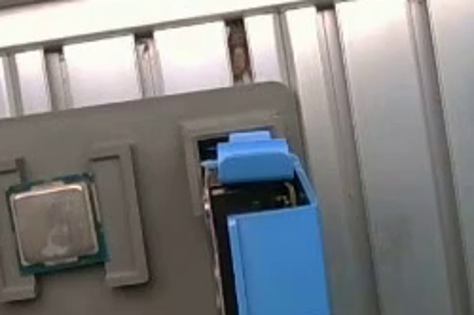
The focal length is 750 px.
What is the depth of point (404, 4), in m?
0.33
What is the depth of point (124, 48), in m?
0.33
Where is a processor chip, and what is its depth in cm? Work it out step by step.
Pixel: (57, 232)
Edges: (49, 181), (63, 267)
Span in the image = √((63 - 49)² + (267 - 181)²) = 87 px
True span ≈ 3.6 cm
Depth = focal length · true span / span in the image = 750 · 3.6 / 87 = 31.0 cm
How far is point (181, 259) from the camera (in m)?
0.32
